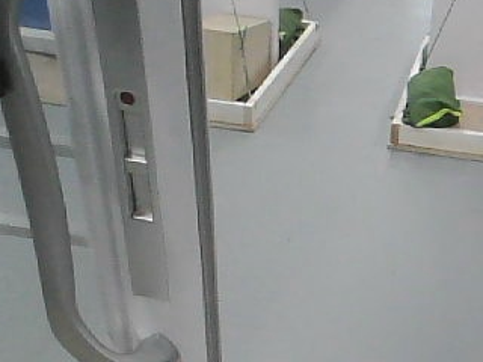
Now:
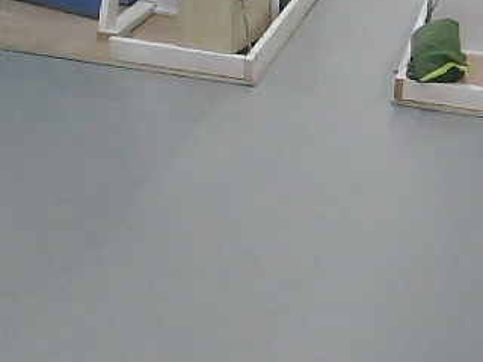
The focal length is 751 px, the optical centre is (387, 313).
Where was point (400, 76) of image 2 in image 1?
[396, 121]
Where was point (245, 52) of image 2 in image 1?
[245, 99]
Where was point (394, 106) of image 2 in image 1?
[391, 150]
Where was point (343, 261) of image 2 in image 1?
[340, 302]
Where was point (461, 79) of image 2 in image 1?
[455, 124]
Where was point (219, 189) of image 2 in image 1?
[219, 231]
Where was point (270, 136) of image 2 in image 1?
[269, 180]
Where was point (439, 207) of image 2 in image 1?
[435, 248]
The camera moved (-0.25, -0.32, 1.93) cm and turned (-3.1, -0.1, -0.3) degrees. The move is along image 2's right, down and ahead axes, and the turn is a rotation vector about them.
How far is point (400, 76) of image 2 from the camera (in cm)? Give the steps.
In image 1: (396, 121)
Lens distortion: small
With the camera's turn undone = (396, 121) rotated by (3.1, 0.1, 0.3) degrees = (399, 77)
Shift in x = 399 - 400 = -1 px, too small to triangulate
Depth by eye: about 262.8 cm
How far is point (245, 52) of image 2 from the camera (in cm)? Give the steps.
In image 1: (245, 99)
Lens distortion: small
With the camera's turn undone = (245, 99) rotated by (3.1, 0.1, 0.3) degrees = (245, 54)
Shift in y = 54 - 52 = 2 px, too small to triangulate
Depth by eye: about 274.7 cm
